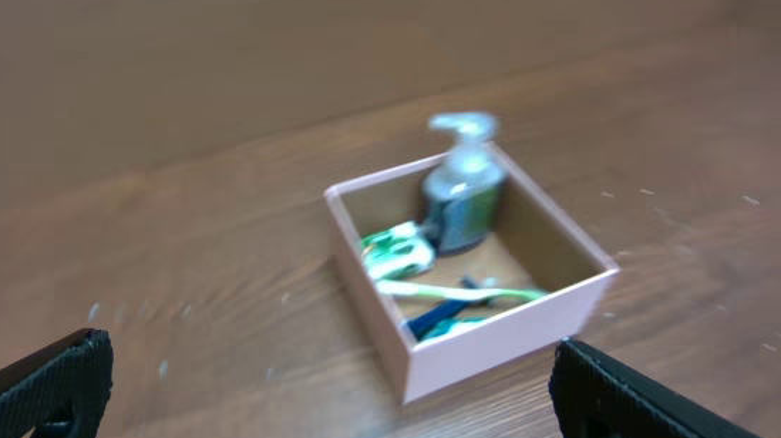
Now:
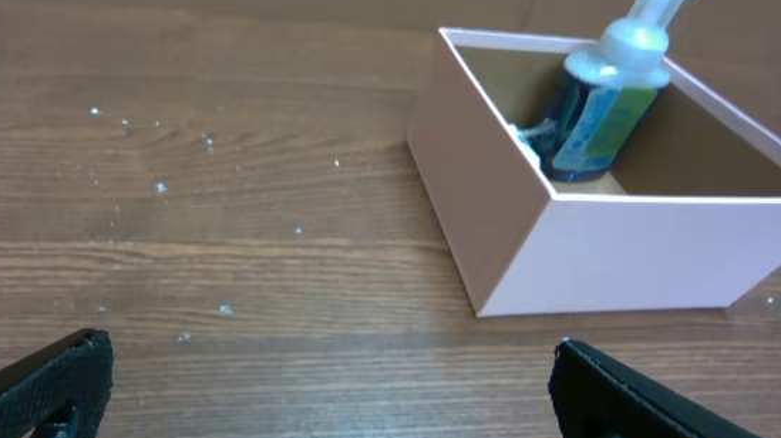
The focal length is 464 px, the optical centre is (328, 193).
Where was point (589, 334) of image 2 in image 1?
[482, 391]
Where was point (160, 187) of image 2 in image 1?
[161, 369]
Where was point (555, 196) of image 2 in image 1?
[414, 349]
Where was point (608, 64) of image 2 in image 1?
[453, 184]
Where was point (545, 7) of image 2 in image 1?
[424, 72]
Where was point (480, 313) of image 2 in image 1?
[404, 402]
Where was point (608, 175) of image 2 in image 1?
[488, 238]
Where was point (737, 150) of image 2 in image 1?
[553, 228]
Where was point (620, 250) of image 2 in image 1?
[476, 347]
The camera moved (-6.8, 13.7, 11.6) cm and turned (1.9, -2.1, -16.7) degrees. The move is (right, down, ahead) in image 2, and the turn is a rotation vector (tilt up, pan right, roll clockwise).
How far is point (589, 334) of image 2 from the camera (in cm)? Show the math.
In image 1: (482, 391)
Lens distortion: small
Corrected for the turn = (482, 391) rotated by (-1.9, 2.1, 16.7) degrees = (436, 451)
Parallax in x = 436 - 589 = -153 px
Pixels from centre = 436 - 328 = 108 px
Depth = (focal length * move right - pixels from centre * move ahead) / parallax = (464 * (-6.8) - 108 * 11.6) / (-153) = (-3155.2 - 1252.8) / (-153) = -4408 / (-153) = 28.8 cm
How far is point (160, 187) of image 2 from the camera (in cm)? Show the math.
In image 1: (161, 369)
Lens distortion: small
Corrected for the turn = (161, 369) rotated by (-1.9, 2.1, 16.7) degrees = (133, 331)
Parallax in y = 331 - 187 = 144 px
Pixels from centre = 331 - 193 = 138 px
Depth = (focal length * move down - pixels from centre * move ahead) / parallax = (464 * 13.7 - 138 * 11.6) / 144 = (6356.8 - 1600.8) / 144 = 4756 / 144 = 33.0 cm
